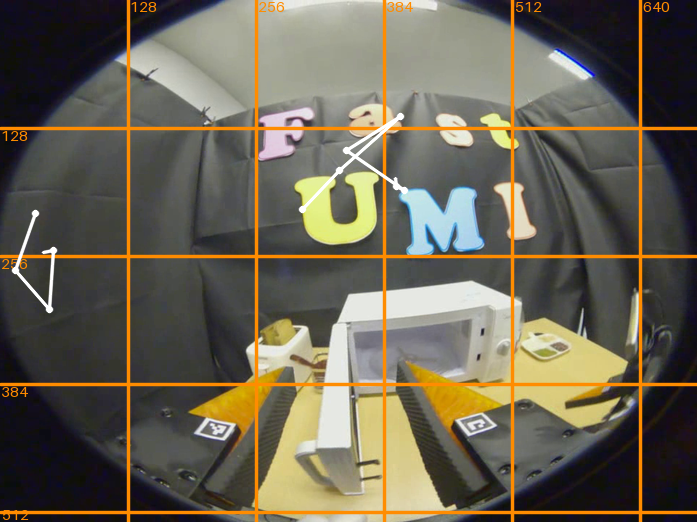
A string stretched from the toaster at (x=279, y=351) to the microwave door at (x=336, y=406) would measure 37.8 cm.
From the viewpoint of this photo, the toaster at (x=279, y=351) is 53.5 cm away.
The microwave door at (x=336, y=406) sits 20.5 cm from the camera.
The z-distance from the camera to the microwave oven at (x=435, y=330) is 69.0 cm.
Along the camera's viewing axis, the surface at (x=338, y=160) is 95.2 cm out.
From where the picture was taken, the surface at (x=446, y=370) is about 53.0 cm away.
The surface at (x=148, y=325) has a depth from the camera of 57.6 cm.
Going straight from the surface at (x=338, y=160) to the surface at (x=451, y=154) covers 54.8 cm.
